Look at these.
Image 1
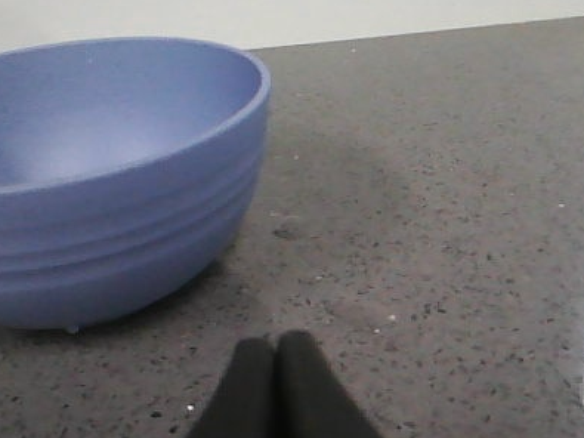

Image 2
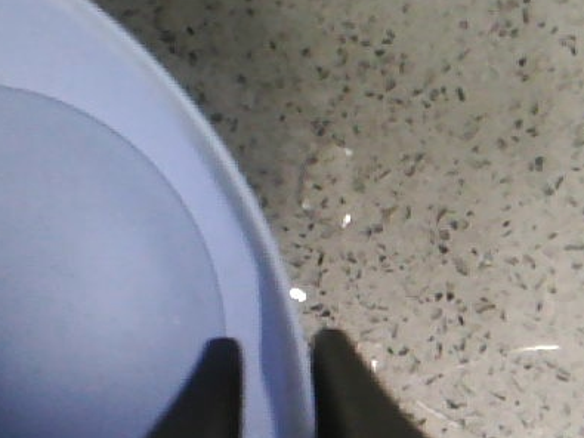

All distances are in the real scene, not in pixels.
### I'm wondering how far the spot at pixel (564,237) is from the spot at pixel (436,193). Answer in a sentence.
The direct distance between the spot at pixel (436,193) and the spot at pixel (564,237) works out to 1.2 in.

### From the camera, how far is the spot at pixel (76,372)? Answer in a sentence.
The estimated depth of the spot at pixel (76,372) from the camera is 6.4 in.

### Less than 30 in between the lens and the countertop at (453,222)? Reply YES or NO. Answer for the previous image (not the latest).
YES.

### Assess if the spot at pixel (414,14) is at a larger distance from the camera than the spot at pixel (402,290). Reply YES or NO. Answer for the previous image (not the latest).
YES.

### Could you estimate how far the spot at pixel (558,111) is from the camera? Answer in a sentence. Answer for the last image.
From the lens, the spot at pixel (558,111) is about 6.4 in away.

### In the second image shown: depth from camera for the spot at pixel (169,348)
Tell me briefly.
The spot at pixel (169,348) sits 6.3 in from the camera.

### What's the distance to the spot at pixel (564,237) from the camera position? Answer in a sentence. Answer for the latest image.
Along the camera's viewing axis, the spot at pixel (564,237) is 6.5 in out.

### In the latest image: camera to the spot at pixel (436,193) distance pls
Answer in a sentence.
The distance between the lens and the spot at pixel (436,193) is 6.5 in.

